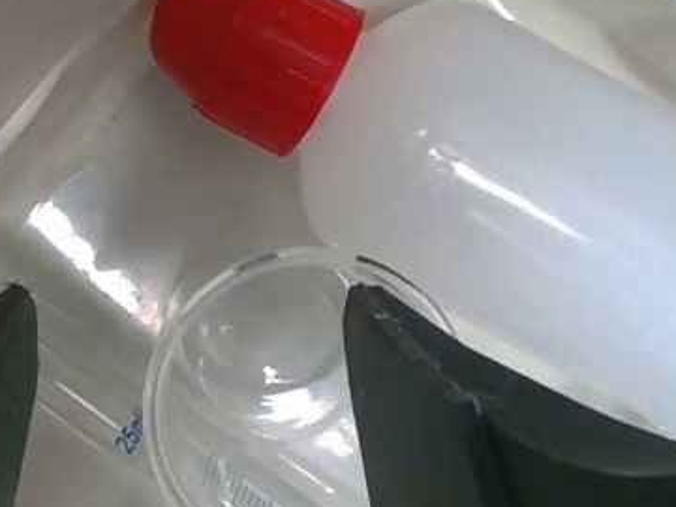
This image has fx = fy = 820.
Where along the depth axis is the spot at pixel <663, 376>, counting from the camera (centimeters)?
17.7
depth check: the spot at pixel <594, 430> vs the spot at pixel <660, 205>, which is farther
spot at pixel <660, 205>
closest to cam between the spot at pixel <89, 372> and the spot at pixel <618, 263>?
spot at pixel <618, 263>
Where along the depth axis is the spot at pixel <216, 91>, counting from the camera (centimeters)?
15.9
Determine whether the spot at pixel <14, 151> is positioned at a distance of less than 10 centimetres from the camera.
No.
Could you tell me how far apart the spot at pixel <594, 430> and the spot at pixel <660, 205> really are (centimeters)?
9.6
